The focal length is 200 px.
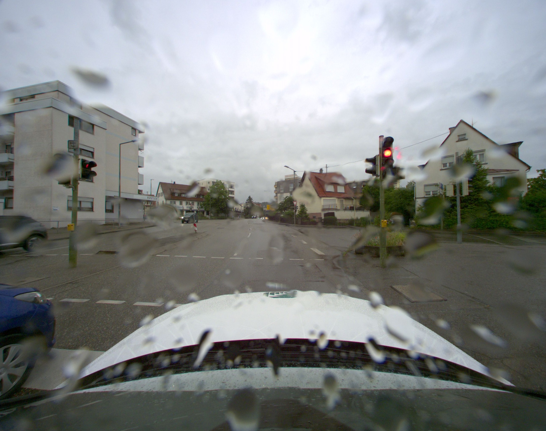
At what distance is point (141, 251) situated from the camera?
7589 millimetres

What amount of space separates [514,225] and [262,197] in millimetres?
51739

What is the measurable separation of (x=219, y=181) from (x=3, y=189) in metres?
54.3

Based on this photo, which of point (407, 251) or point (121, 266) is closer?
point (121, 266)

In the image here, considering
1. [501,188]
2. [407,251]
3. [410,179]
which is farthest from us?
[410,179]

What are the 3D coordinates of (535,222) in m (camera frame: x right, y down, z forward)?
(19.98, 0.61, 15.75)

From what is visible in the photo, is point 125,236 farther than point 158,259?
Yes

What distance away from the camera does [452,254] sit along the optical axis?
6.47 metres

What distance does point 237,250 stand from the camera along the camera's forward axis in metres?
8.77

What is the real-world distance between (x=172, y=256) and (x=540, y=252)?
1237 cm

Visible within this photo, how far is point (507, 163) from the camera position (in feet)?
61.9

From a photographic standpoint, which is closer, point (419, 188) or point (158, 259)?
point (158, 259)

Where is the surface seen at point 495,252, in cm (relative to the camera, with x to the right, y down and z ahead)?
(720, 125, 673)

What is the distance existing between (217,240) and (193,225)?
3476 mm

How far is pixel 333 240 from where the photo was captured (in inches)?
468

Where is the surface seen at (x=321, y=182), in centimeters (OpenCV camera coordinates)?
(751, -522, 3447)

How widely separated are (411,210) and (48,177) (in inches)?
1633

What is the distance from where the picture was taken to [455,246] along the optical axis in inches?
330

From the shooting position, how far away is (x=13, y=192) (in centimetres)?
2177

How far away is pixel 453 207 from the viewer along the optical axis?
19.7 metres

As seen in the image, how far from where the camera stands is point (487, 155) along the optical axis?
19.7 meters

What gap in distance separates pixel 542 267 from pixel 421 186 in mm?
21653

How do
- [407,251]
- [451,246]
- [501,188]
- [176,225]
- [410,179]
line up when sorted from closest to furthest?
[407,251]
[451,246]
[176,225]
[501,188]
[410,179]
